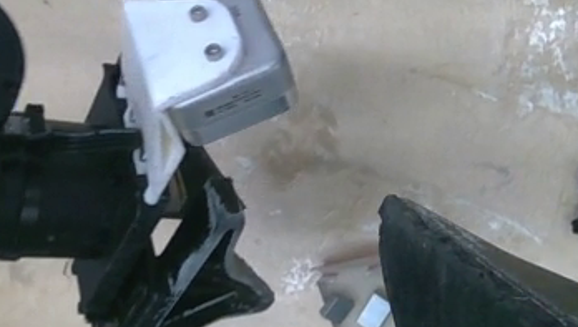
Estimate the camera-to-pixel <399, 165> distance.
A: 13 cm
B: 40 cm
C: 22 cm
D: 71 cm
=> B
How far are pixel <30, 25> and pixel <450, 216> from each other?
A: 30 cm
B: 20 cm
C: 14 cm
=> A
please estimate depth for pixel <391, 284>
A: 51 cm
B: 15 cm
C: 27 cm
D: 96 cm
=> B
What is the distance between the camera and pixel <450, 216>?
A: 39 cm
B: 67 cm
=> A
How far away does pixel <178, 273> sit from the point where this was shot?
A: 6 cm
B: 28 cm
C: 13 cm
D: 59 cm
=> B
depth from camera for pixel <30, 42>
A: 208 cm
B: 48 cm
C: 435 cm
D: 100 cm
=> B
